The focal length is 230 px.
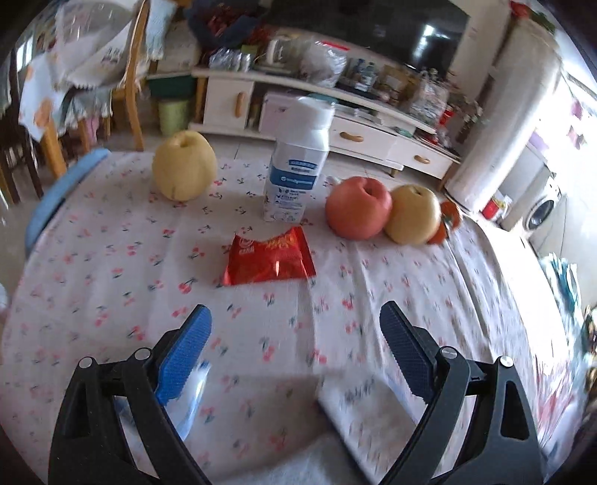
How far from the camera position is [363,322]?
0.657ft

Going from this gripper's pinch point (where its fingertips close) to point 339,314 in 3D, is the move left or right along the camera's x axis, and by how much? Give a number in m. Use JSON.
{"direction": "right", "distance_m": 0.041}

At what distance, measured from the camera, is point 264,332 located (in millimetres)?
175

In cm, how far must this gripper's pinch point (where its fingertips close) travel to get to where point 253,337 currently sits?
6.5

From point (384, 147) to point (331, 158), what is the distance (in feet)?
1.12

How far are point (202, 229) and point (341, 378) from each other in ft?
0.63

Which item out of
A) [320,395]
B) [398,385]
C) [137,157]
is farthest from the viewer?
[137,157]

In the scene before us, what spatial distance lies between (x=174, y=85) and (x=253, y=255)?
1.32 m

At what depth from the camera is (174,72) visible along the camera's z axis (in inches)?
34.02

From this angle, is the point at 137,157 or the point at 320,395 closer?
the point at 320,395

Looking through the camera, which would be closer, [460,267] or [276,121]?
[460,267]

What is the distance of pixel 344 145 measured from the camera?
3.991 ft

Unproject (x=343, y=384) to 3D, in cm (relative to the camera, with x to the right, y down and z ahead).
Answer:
(3.5, 10.1, 13.9)

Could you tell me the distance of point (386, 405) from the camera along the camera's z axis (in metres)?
0.13

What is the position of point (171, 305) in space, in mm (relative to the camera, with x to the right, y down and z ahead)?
(-104, 52, 168)

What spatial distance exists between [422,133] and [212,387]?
1.63 metres

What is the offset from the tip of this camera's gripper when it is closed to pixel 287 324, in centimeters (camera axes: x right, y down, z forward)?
(-0.6, 3.3, 5.4)

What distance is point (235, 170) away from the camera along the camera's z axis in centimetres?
30.5

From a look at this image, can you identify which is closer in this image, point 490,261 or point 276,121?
point 490,261

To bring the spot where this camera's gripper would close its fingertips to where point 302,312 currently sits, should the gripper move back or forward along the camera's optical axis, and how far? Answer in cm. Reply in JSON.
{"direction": "forward", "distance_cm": 6.4}

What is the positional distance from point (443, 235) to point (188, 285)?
0.34m

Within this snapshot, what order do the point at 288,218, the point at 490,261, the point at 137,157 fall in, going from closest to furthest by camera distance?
the point at 288,218
the point at 137,157
the point at 490,261

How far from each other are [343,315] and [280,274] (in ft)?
0.23

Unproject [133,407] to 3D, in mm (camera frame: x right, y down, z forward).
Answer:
(-46, 46, 40)

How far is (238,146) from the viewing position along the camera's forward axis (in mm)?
1166

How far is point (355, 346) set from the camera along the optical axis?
184 millimetres

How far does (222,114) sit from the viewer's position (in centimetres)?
104.3
